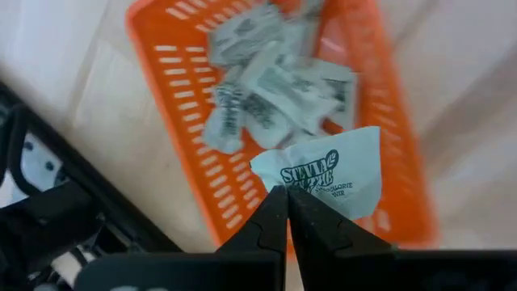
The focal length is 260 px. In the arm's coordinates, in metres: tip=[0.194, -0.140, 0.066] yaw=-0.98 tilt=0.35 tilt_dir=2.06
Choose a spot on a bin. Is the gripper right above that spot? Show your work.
Bin: at (174, 133)
Spot straight below the gripper: (314, 143)
Offset right in the image ≈ -0.070 m
Offset up in the image ≈ 0.014 m
Image right, in the arm's axes = (cos(yaw), sin(yaw)) = (cos(-0.98), sin(-0.98)) = (0.557, -0.830)
Image up, in the arm's axes = (-sin(yaw), cos(yaw)) = (0.830, 0.557)
Move = offset right × image right + offset up × image up = -0.070 × (0.557, -0.830) + 0.014 × (0.830, 0.557) = (-0.027, 0.066) m
Goal = tip + move = (0.194, -0.140) + (-0.027, 0.066) = (0.167, -0.074) m
Length of the move = √((-0.027)² + 0.066²) = 0.071 m
Lined up (within 0.02 m)? 0.071 ≥ 0.02, so no
